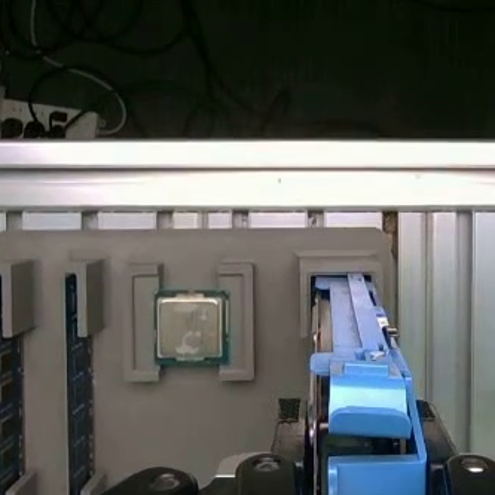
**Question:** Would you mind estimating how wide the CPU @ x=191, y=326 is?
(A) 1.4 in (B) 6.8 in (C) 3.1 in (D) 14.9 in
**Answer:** A

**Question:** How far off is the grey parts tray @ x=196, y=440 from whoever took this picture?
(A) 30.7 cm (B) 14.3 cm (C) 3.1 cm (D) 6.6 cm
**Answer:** A

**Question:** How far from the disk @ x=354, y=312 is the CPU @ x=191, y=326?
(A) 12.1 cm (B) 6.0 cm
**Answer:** A

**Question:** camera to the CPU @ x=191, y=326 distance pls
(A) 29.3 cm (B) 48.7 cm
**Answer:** A

